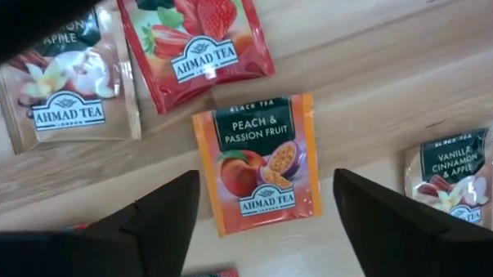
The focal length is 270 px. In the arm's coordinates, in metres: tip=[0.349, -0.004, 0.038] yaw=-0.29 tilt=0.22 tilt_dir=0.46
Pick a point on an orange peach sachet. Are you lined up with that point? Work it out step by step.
Orange peach sachet: pixel (259, 163)
Spot straight below the gripper: (250, 155)
Offset right in the image ≈ 0.006 m
Offset up in the image ≈ -0.005 m
Image right, in the arm's axes = (cos(yaw), sin(yaw)) = (cos(-0.29), sin(-0.29)) = (0.958, -0.286)
Image up, in the arm's axes = (-sin(yaw), cos(yaw)) = (0.286, 0.958)
Move = offset right · image right + offset up · image up = 0.006 · (0.958, -0.286) + (-0.005) · (0.286, 0.958) = (0.004, -0.007) m
Goal = tip + move = (0.349, -0.004) + (0.004, -0.007) = (0.353, -0.011) m
Length of the move = √(0.004² + (-0.007)²) = 0.008 m
Lined up (within 0.02 m)? 0.008 < 0.02, so yes
